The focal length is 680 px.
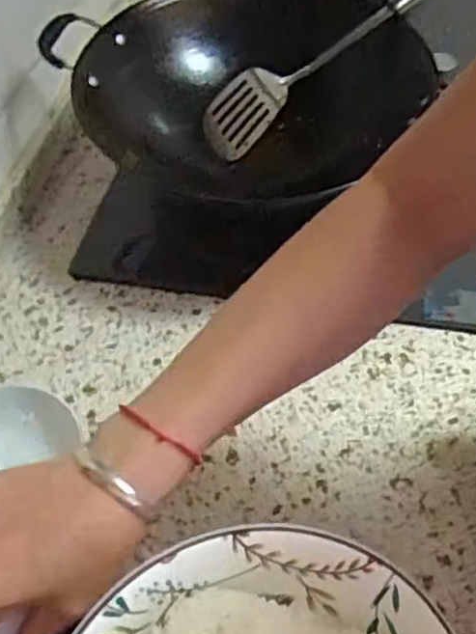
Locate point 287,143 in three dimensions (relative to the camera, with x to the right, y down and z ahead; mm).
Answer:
(60, -195, 801)

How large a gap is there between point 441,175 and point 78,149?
0.60m

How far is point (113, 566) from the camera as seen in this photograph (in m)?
0.33

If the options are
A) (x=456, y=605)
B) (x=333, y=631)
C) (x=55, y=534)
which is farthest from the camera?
(x=456, y=605)

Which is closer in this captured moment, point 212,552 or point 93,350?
point 212,552

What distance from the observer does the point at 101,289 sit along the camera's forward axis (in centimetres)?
74.1

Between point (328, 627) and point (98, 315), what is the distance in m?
0.49

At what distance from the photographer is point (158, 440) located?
13.23 inches

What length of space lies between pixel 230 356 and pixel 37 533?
125mm

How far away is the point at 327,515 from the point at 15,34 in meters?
1.06

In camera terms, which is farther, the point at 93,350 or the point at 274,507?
the point at 93,350

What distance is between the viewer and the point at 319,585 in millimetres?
300

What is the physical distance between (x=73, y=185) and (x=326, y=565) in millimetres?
655

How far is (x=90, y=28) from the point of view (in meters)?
0.75

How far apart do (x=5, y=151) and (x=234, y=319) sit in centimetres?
51.6

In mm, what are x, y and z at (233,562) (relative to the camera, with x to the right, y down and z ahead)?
(-2, 112, 302)

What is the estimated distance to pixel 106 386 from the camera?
26.35 inches

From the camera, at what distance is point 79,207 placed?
2.725 ft

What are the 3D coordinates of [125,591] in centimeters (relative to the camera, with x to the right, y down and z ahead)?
(-4.7, 11.8, 29.0)

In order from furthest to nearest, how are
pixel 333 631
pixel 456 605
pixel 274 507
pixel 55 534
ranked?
1. pixel 274 507
2. pixel 456 605
3. pixel 55 534
4. pixel 333 631

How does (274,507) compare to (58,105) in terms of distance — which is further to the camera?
(58,105)

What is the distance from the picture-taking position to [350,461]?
1.963 ft

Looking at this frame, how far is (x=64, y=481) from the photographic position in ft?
1.12
